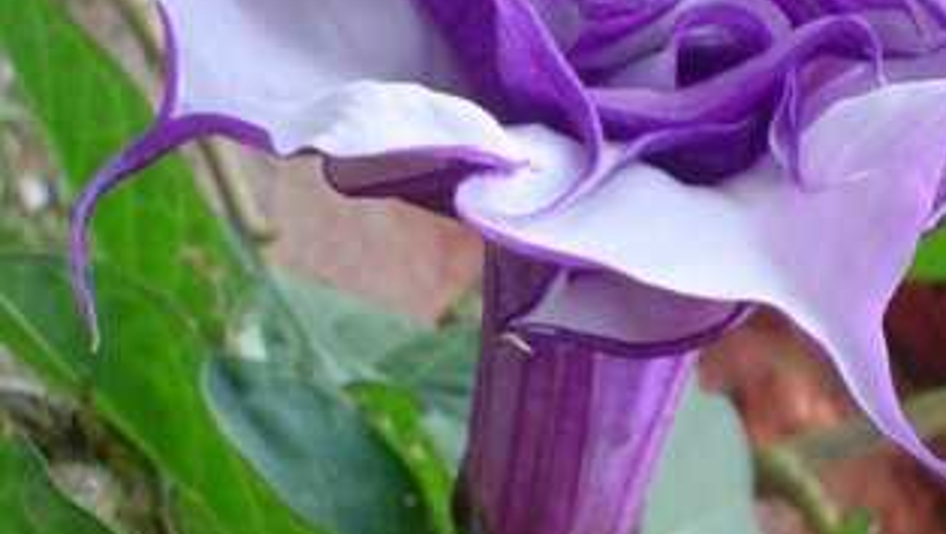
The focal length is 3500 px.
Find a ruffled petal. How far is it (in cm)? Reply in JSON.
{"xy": [763, 227], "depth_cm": 35.9}
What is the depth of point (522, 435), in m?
0.437
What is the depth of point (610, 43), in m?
0.389
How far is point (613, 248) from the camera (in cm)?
35.0
